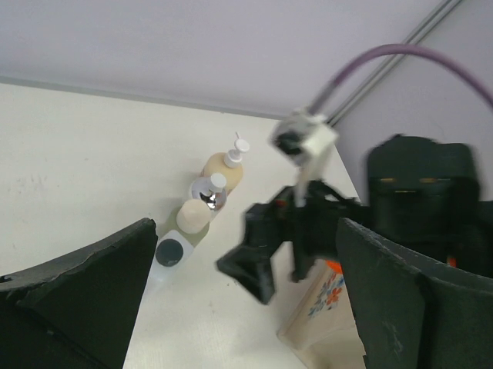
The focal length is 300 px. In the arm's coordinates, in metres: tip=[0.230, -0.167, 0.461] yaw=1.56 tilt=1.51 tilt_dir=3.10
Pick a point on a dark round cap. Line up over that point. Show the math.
Dark round cap: pixel (170, 250)
Where the gripper would land: (116, 343)
Gap right in the picture ≈ 0.022 m
Gap up in the picture ≈ 0.093 m
Picture right, in the arm's axes = (cos(yaw), sin(yaw)) = (cos(1.56), sin(1.56)) = (0.011, 1.000)
Picture up, in the arm's axes = (-sin(yaw), cos(yaw)) = (-1.000, 0.011)
Move = gap right × picture right + gap up × picture up = 0.022 × (0.011, 1.000) + 0.093 × (-1.000, 0.011) = (-0.093, 0.023) m
Target = tip + move = (0.230, -0.167) + (-0.093, 0.023) = (0.137, -0.144) m
Length of the move = √((-0.093)² + 0.023²) = 0.096 m
Lined up before the move (within 0.02 m)? 0.096 ≥ 0.02, so no
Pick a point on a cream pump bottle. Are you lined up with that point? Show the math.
Cream pump bottle: pixel (225, 163)
Where the gripper would land: (116, 343)
Gap right in the picture ≈ 0.105 m
Gap up in the picture ≈ 0.304 m
Picture right, in the arm's axes = (cos(yaw), sin(yaw)) = (cos(1.56), sin(1.56)) = (0.011, 1.000)
Picture up, in the arm's axes = (-sin(yaw), cos(yaw)) = (-1.000, 0.011)
Move = gap right × picture right + gap up × picture up = 0.105 × (0.011, 1.000) + 0.304 × (-1.000, 0.011) = (-0.303, 0.108) m
Target = tip + move = (0.230, -0.167) + (-0.303, 0.108) = (-0.073, -0.059) m
Length of the move = √((-0.303)² + 0.108²) = 0.322 m
Lined up (within 0.02 m)? 0.322 ≥ 0.02, so no
